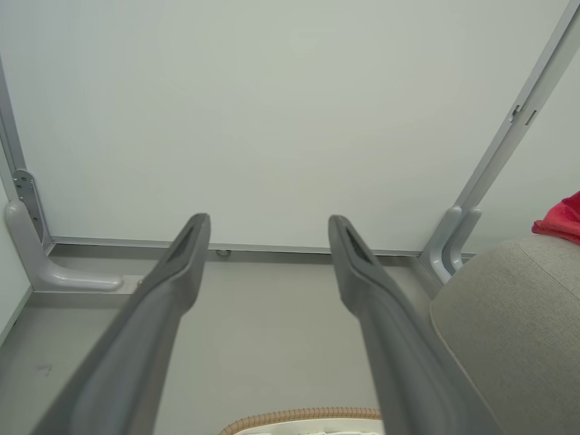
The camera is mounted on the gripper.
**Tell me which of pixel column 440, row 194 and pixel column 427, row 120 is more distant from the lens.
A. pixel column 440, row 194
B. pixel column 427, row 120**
A. pixel column 440, row 194

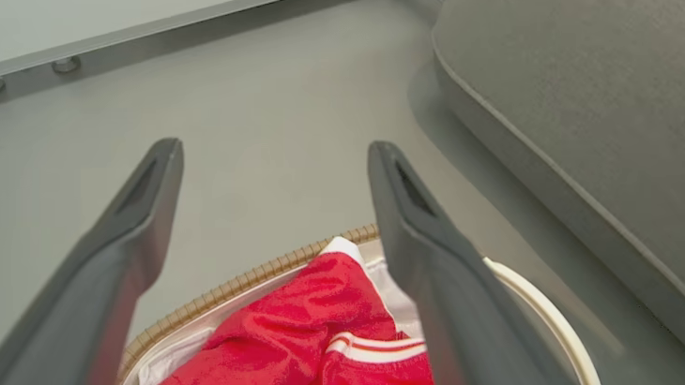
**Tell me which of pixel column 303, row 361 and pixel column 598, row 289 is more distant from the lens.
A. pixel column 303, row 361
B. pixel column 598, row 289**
B. pixel column 598, row 289

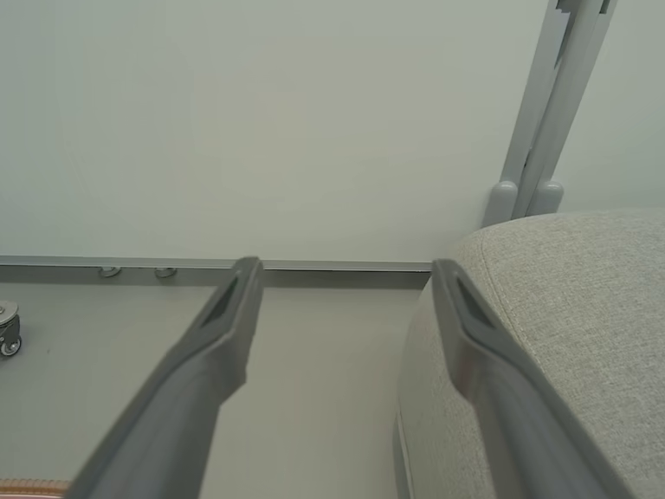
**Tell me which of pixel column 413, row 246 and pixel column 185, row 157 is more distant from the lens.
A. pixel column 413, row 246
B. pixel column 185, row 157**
A. pixel column 413, row 246

